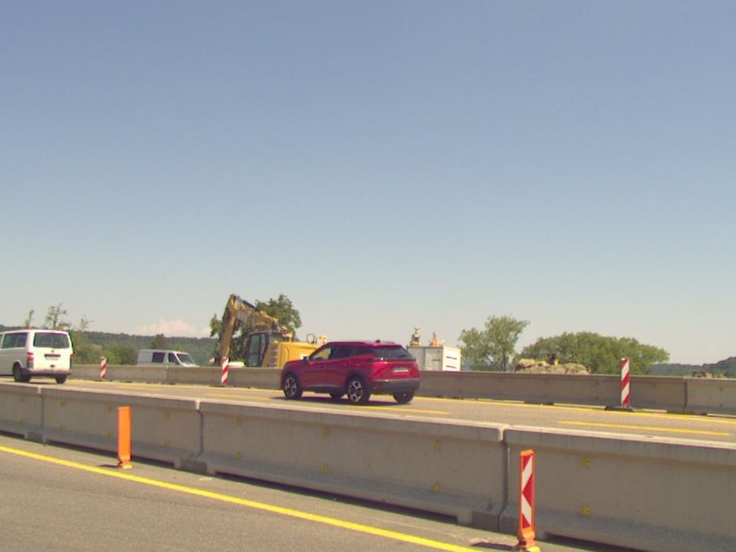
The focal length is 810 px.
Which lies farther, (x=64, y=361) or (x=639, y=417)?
(x=64, y=361)

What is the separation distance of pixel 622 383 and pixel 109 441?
12.5 m

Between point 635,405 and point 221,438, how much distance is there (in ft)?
42.1

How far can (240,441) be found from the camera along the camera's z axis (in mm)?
8520

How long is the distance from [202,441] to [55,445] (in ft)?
12.2

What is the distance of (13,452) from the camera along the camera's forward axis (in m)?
10.6

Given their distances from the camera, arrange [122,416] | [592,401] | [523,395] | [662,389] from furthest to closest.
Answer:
[523,395]
[592,401]
[662,389]
[122,416]

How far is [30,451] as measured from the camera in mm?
10852

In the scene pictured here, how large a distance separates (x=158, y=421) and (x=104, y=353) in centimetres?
3197

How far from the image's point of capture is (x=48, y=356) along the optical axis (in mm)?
28429

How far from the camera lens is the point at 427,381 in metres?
19.1

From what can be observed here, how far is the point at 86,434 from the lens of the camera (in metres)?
10.7

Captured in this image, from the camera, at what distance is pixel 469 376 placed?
2296 centimetres

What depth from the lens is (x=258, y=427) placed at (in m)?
8.34

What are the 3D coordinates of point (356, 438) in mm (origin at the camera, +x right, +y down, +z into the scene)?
(-116, 1454, 7403)

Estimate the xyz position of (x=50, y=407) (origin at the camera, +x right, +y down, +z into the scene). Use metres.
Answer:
(-4.63, 1.86, 11.54)

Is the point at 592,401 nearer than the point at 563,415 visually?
No

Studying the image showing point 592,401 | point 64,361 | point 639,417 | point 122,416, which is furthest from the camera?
point 64,361

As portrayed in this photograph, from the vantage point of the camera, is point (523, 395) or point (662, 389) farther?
point (523, 395)

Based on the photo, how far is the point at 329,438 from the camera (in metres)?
7.63

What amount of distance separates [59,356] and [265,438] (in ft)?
74.9

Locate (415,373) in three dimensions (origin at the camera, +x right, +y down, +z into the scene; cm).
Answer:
(107, 220, 1880)

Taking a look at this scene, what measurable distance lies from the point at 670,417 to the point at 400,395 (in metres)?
5.81
